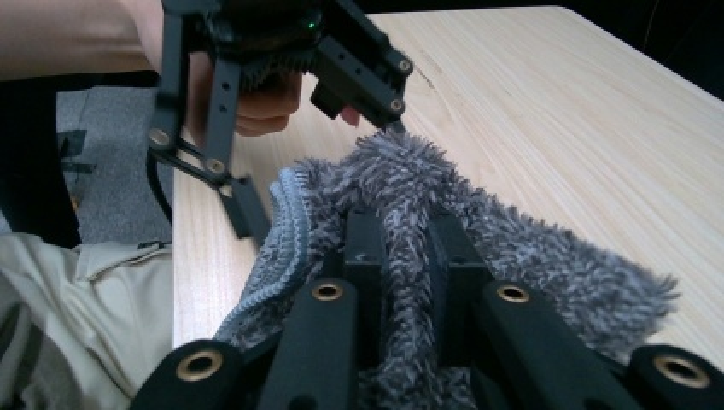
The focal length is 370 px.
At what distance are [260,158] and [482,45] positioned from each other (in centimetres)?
35.0

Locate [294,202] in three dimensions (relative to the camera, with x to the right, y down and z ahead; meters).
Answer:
(-0.017, -0.001, 0.096)

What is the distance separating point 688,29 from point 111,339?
1.772m

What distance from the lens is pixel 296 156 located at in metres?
0.315

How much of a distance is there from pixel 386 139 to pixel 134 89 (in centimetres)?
174.4

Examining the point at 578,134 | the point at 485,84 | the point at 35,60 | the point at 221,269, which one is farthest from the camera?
the point at 485,84

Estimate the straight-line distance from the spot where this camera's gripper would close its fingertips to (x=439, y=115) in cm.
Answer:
28.7

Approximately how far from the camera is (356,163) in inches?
4.29

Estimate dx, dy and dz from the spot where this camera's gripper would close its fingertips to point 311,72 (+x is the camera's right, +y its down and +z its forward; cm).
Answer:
(-3.3, -7.0, 6.6)

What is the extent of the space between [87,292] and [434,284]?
1.107ft

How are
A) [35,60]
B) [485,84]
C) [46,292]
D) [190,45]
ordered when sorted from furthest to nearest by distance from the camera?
1. [485,84]
2. [46,292]
3. [35,60]
4. [190,45]

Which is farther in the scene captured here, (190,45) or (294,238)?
(190,45)

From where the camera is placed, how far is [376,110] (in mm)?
181

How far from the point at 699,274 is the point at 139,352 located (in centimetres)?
42.2

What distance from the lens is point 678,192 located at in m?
0.322

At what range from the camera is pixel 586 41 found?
1.722ft

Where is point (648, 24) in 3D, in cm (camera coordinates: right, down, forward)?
(104.6, -65.9, 134.7)

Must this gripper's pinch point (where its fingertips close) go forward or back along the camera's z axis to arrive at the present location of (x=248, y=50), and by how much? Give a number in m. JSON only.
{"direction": "forward", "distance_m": 0.046}

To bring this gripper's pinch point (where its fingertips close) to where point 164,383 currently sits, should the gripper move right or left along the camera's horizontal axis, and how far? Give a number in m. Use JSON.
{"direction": "left", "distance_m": 0.037}

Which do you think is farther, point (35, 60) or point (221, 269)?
point (35, 60)

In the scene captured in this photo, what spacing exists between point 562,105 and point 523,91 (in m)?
0.044

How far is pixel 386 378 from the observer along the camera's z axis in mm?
78

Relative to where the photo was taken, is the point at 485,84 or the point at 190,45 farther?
the point at 485,84

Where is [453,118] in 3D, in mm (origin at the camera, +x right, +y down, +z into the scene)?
(92, -86, 371)

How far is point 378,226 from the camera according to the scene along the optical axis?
8.8 cm

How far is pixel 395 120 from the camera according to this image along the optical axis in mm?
180

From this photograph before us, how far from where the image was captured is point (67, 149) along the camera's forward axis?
125.5 cm
